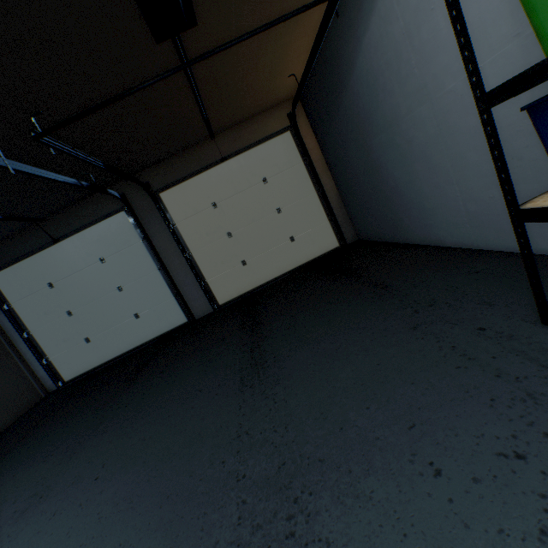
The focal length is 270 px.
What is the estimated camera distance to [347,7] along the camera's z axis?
2381mm

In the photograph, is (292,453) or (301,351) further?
(301,351)

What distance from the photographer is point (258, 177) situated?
4387mm

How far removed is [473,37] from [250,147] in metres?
3.19

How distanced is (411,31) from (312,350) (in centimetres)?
235

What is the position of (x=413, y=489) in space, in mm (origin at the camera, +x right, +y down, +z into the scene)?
(448, 694, 883)

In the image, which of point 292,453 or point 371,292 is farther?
point 371,292

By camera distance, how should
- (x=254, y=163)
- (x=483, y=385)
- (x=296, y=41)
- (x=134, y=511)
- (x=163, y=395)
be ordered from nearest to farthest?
(x=483, y=385), (x=134, y=511), (x=163, y=395), (x=296, y=41), (x=254, y=163)

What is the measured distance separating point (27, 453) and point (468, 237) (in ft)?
14.7

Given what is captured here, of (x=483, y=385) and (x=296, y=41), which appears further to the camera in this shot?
(x=296, y=41)

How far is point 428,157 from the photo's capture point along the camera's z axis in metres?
2.31

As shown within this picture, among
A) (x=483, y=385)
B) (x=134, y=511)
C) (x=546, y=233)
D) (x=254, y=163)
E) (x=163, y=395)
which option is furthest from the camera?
(x=254, y=163)

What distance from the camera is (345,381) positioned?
151 cm

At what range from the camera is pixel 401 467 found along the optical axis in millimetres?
959

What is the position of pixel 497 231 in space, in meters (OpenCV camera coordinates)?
(1.64, -0.31, 2.02)

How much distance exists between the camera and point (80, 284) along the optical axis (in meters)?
4.38

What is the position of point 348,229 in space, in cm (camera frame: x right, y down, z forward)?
(128, -75, 469)

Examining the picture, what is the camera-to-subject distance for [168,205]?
432 cm

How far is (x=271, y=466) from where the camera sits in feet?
3.98

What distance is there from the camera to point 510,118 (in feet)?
5.16

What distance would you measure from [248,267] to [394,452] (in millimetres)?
3758

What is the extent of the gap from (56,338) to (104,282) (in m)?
1.22

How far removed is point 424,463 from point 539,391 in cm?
50
